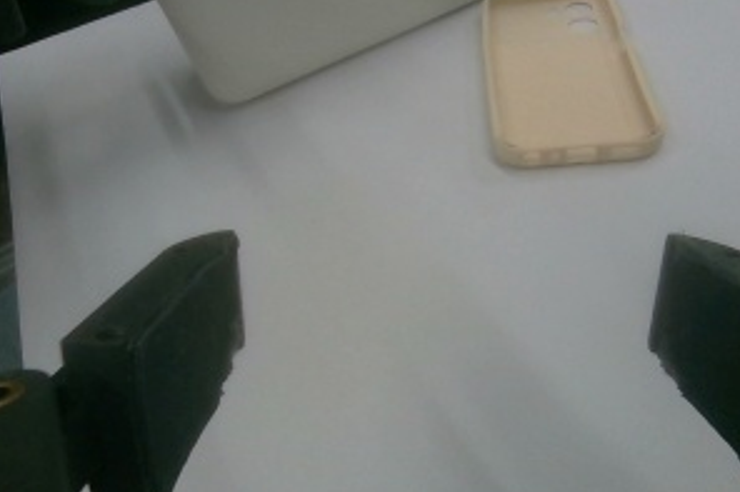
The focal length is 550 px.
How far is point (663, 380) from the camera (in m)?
0.189
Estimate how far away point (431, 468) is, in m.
0.183
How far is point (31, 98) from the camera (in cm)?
40.2
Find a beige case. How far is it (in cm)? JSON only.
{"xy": [571, 106], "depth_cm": 29.3}
